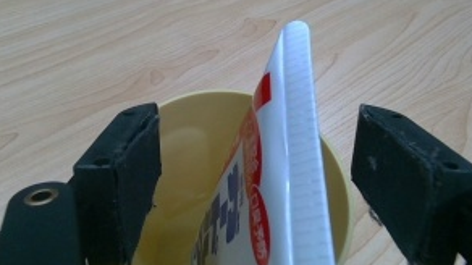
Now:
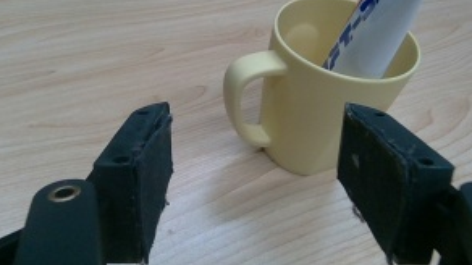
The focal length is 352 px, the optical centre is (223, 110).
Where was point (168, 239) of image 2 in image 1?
out of view
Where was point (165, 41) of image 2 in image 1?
[21, 118]
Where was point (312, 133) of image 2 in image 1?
out of view
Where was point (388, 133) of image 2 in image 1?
on the gripper
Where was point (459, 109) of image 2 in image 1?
hidden
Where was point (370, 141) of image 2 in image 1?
on the gripper
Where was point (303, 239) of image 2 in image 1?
out of view
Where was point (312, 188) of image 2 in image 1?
out of view
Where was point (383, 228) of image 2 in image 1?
on the gripper
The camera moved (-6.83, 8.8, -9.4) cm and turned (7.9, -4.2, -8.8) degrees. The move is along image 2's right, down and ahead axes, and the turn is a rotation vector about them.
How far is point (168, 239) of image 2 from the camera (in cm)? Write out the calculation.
Match in image 1: out of view, so can't triangulate
Depth by eye ≈ 21.4 cm
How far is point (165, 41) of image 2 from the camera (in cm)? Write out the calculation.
Match in image 1: (21, 118)
Lens distortion: small
Corrected for the turn = (21, 118) rotated by (-7.9, 4.2, 8.8) degrees = (50, 137)
Parallax in x = 50 - 165 = -115 px
Pixels from centre = 50 - 223 = -173 px
Depth = (focal length * move right - pixels from centre * move ahead) / parallax = (352 * (-6.83) - (-173) * (-9.4)) / (-115) = (-2404.16 - 1626.2) / (-115) = -4030.36 / (-115) = 35.0 cm
